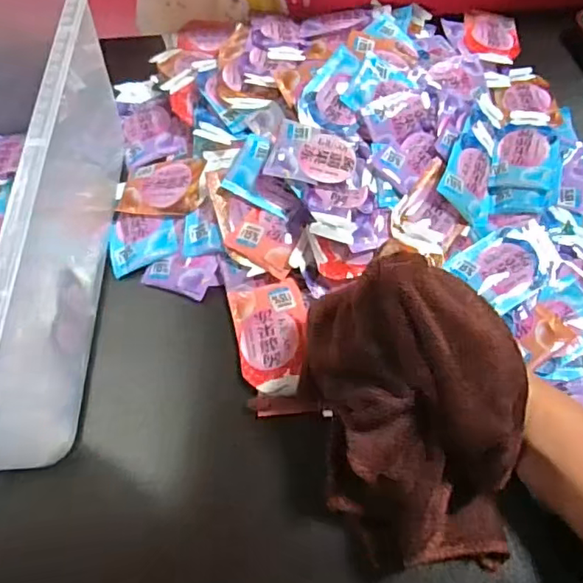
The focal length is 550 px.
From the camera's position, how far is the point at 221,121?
0.403 meters

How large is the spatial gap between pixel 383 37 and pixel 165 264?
0.786 feet

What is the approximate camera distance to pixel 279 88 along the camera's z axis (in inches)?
15.67

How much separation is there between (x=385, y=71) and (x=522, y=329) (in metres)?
0.208

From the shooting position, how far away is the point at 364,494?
1.034 ft

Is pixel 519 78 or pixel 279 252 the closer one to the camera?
pixel 279 252

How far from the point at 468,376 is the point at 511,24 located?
0.367 m

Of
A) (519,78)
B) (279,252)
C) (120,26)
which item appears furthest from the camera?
(120,26)

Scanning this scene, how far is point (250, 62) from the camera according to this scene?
0.422 m

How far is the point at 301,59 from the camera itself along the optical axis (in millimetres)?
430

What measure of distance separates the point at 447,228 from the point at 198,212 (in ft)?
0.572

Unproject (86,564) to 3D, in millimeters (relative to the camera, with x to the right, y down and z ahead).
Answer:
(-119, 159, 366)

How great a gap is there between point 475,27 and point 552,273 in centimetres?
24.0

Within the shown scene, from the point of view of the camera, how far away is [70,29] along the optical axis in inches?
11.68

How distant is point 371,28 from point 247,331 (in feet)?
0.841

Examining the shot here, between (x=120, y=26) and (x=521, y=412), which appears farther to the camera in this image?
(x=120, y=26)

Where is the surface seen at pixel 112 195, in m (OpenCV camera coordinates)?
(-0.129, -0.072, 0.414)

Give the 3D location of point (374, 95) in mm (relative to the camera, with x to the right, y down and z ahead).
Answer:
(60, -143, 382)

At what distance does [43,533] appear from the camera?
0.361 m

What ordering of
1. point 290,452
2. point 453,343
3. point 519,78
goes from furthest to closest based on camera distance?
point 519,78
point 290,452
point 453,343

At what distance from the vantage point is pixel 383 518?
313mm

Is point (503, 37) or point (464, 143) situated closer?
point (464, 143)

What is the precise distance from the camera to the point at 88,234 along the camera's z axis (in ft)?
1.272
